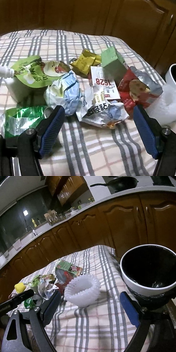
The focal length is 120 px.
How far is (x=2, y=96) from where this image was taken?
0.666 ft

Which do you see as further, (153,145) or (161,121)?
(161,121)

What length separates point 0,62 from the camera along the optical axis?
261 millimetres

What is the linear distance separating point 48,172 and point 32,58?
7.23 inches

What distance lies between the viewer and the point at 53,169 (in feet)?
0.463

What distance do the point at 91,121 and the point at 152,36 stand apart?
2.297ft

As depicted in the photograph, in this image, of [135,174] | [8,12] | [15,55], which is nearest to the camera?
[135,174]

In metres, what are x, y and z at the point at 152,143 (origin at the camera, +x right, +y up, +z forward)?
(0.041, -0.038, 0.068)

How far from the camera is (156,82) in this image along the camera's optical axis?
0.293 metres

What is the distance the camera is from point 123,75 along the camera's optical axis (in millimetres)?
233

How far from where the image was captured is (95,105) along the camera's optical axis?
174 mm

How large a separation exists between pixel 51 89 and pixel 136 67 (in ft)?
0.806

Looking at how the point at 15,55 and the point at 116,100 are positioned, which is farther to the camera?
the point at 15,55

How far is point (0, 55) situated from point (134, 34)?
0.751 metres

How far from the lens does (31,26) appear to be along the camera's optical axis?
1262 millimetres

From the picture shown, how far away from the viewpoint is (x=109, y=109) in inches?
6.83

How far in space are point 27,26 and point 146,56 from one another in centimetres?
131.6

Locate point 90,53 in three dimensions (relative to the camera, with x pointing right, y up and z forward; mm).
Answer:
(4, 72, 257)

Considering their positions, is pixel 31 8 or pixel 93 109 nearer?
pixel 93 109

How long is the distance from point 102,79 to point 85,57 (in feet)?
0.199

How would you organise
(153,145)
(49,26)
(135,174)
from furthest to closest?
(49,26)
(135,174)
(153,145)

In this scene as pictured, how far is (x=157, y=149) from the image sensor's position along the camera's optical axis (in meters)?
0.062

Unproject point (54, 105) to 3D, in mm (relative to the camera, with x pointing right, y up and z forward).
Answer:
(-50, -26, 181)
